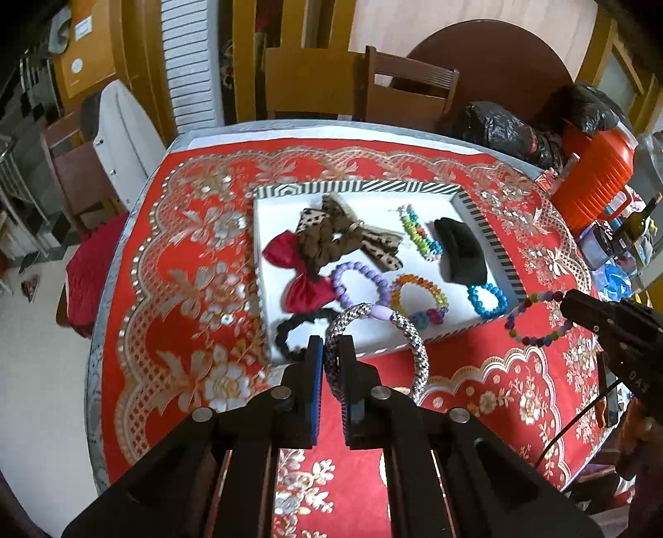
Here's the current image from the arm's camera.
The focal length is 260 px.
1. Are the camera and the striped tray seen at (356,186) less than 50 centimeters apart? Return JSON.
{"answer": true}
2. How far from the camera would you say the surface at (285,360) is, in centimeters? Return JSON.
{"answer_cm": 22.7}
3. Is the surface at (485,165) farther from the camera than the leopard-print bow seen at (352,240), or is it the other way around? Return JSON.
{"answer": "surface at (485,165)"}
4. Work out how far the red bow seen at (298,269) is from the camera's viewpoint. In centimeters, please. Return JSON.
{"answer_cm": 28.3}
5. Camera-to-surface at (126,308) range, in centimeters? Return JSON.
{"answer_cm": 23.4}
6. Tell which is farther away: the surface at (292,269) or the surface at (399,419). Return JSON.
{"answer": "surface at (292,269)"}
